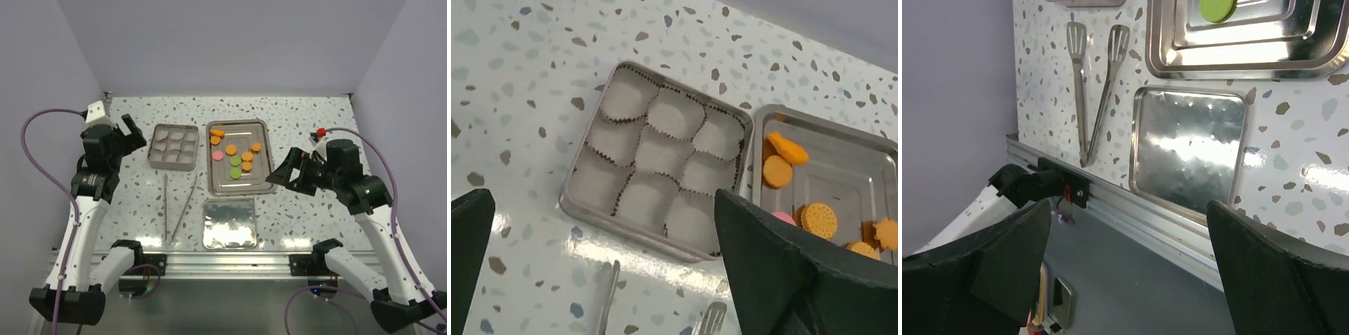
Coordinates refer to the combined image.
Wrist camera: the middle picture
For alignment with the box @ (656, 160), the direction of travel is right.
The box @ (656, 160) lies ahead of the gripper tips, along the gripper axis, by 19 cm.
